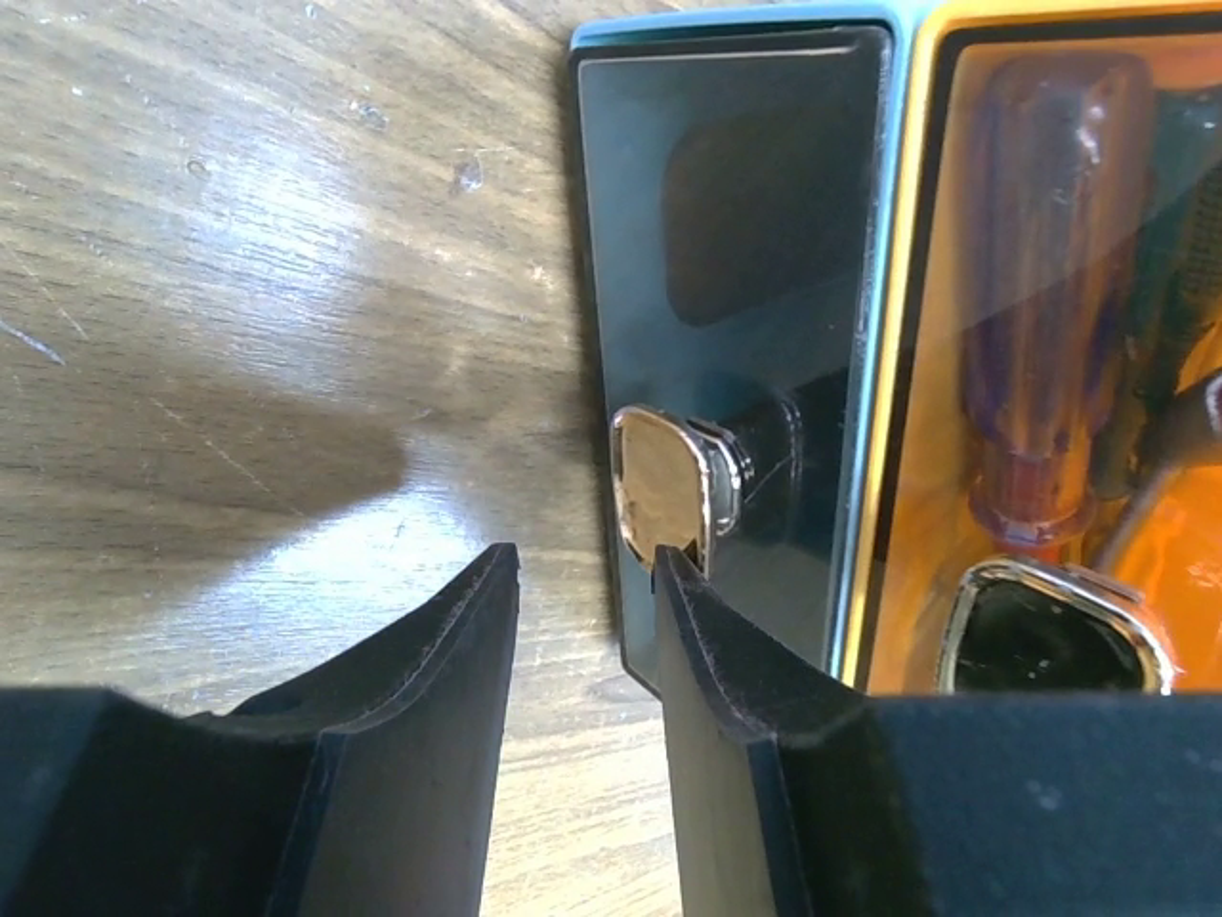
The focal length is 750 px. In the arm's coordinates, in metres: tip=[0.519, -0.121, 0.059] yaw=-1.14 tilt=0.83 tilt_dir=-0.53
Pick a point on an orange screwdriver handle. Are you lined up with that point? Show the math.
Orange screwdriver handle: pixel (1060, 344)
Where the gripper would land if lowered vertically: (490, 502)
Gap right in the image ≈ 0.033 m
Gap up in the image ≈ 0.052 m
Image right, in the arm's axes = (cos(yaw), sin(yaw)) = (cos(-1.14), sin(-1.14)) = (0.418, -0.909)
Image up, in the arm's axes = (-sin(yaw), cos(yaw)) = (0.909, 0.418)
Move = gap right * image right + gap up * image up = 0.033 * (0.418, -0.909) + 0.052 * (0.909, 0.418) = (0.061, -0.008) m
Goal = tip + move = (0.519, -0.121) + (0.061, -0.008) = (0.580, -0.129) m
Length of the move = sqrt(0.061^2 + (-0.008)^2) = 0.062 m
Lined up (within 0.02 m)? 0.062 >= 0.02, so no
